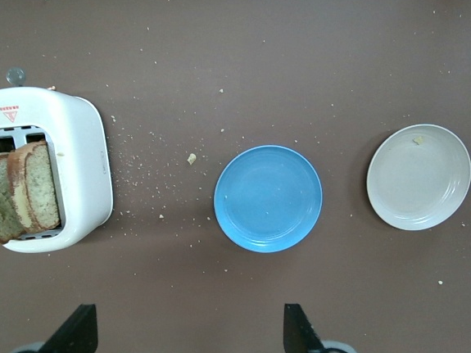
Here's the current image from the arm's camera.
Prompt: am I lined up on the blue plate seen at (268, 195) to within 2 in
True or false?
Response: false

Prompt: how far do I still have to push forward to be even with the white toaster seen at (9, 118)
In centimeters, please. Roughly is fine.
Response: About 25 cm, forward only.

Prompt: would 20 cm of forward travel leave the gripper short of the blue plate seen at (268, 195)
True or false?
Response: true

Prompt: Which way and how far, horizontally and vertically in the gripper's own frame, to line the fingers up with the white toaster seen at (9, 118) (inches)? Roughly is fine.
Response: You'd move 10 in left and 5 in up.

